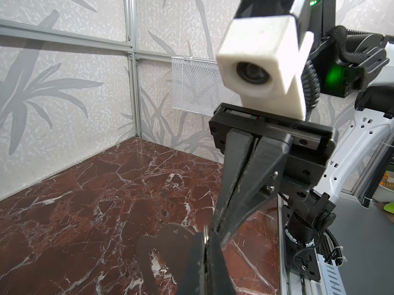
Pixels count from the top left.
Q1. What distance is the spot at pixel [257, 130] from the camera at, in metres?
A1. 0.132m, roughly.

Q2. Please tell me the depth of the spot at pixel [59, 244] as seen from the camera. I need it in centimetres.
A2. I'd say 37.9cm.

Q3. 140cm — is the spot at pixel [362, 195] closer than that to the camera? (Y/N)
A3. Y

